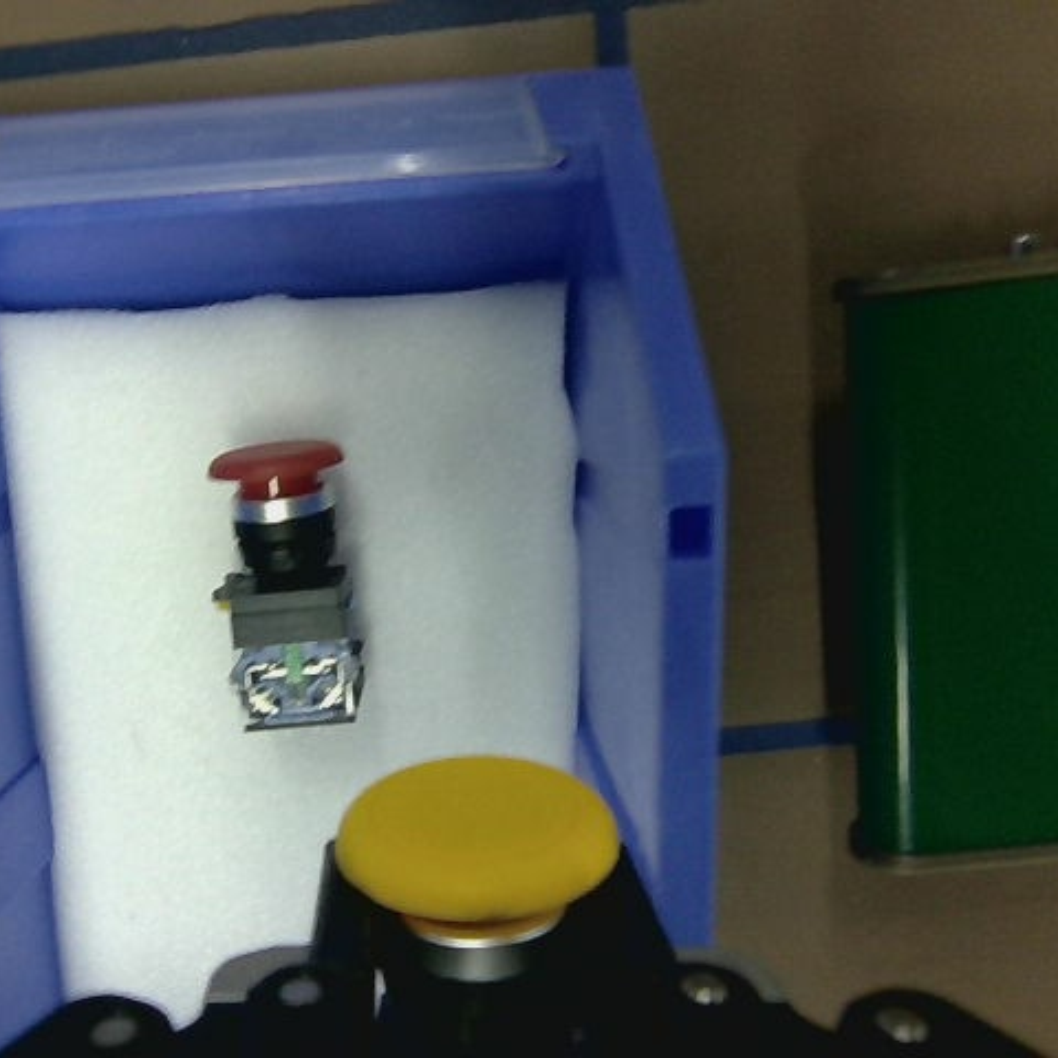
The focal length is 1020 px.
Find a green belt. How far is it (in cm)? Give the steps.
Pixel: (979, 552)
Endpoints: (977, 265), (988, 849)
Size in pixels = √((988 - 977)² + (849 - 265)²) = 584 px
Physical size ≈ 16.1 cm
Distance from the camera = focal length · physical size / size in pixels = 1020 · 16.1 / 584 = 28.1 cm
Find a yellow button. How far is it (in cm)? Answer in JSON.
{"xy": [479, 836], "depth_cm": 13.7}
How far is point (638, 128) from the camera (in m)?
0.270
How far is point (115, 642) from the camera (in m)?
0.324
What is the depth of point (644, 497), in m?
0.222
